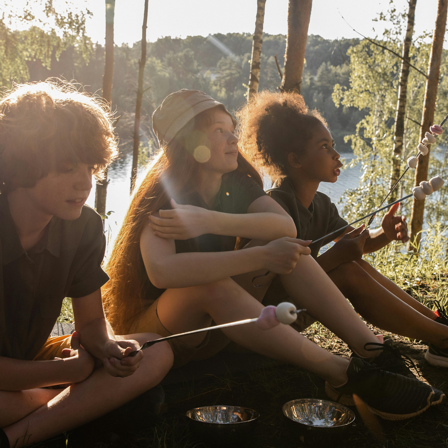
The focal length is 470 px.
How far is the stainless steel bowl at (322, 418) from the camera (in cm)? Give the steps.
Opposite edges: (285, 419), (354, 419)
Actual size ~ 26.0 cm
Size in the image = 354 - 285 = 69 px
Distance = focal length * actual size / size in the image = 470 * 26.0 / 69 = 177.1 cm
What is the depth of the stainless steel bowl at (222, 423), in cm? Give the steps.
Opposite edges: (185, 415), (259, 414)
Actual size ~ 24.4 cm
Size in the image = sqrt((259 - 185)**2 + (415 - 414)**2) = 74 px
Distance = focal length * actual size / size in the image = 470 * 24.4 / 74 = 155.0 cm
